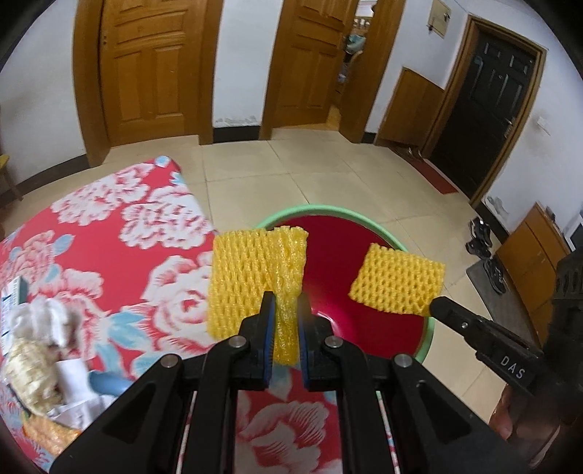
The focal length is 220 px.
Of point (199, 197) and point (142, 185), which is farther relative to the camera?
point (199, 197)

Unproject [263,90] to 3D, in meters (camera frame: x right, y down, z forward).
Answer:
(-0.174, -1.026, 1.277)

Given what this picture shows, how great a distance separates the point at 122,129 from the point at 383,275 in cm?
194.6

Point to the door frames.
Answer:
[91, 84]

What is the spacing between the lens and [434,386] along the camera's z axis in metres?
0.047

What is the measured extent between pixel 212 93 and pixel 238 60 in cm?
28.1

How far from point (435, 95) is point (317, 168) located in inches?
67.10

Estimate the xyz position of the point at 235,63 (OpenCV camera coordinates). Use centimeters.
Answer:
(-33.2, -111.0, 104.7)

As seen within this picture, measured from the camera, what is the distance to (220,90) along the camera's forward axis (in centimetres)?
116.3

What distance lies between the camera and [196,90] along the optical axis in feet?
4.060

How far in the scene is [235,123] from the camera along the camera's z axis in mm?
1398

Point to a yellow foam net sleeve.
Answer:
(255, 277)

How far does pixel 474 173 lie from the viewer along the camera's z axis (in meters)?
1.662

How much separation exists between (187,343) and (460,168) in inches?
106.90

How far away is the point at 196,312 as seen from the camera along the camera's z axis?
16.0cm

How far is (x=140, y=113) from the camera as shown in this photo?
120.5cm

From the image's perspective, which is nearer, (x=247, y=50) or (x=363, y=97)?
(x=247, y=50)

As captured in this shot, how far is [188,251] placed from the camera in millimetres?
197

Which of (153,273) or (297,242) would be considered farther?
(153,273)
